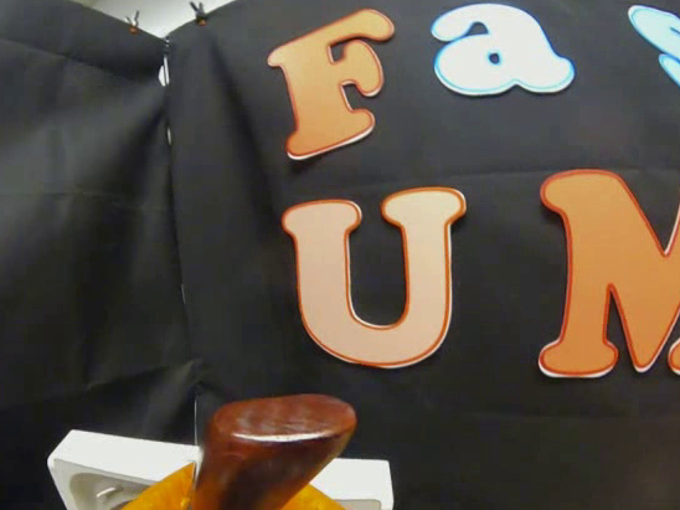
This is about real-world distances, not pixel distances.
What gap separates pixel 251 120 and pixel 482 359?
0.71m

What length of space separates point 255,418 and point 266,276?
2.492 feet

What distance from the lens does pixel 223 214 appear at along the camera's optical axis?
0.88 m

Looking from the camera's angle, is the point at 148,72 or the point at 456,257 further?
the point at 148,72

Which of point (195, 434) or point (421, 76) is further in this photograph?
point (195, 434)

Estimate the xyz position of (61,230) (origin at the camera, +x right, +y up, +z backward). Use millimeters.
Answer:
(-526, 64, -622)

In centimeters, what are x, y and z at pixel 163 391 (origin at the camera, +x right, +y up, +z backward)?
(-39.2, -35.8, -79.0)

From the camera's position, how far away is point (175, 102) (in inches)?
38.00

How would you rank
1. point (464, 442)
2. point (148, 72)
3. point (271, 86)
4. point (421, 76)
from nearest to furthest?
point (464, 442) < point (421, 76) < point (271, 86) < point (148, 72)

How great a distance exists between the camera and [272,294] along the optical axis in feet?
2.66

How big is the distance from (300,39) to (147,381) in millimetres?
934

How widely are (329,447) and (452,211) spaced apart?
1.891 ft

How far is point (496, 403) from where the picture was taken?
54.2cm

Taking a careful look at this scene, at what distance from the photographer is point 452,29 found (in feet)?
2.01

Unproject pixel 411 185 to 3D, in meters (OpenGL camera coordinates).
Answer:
(0.124, 0.130, -0.651)

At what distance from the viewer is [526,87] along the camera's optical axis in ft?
1.80

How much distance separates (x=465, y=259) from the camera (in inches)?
23.39

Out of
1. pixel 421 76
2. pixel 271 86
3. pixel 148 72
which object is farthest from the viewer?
pixel 148 72

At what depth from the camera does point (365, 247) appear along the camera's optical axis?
2.253 ft

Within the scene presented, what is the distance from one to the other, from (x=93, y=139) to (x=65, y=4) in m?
0.49

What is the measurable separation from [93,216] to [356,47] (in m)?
0.68

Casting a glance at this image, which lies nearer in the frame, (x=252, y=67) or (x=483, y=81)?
(x=483, y=81)

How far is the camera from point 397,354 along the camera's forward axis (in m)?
0.64
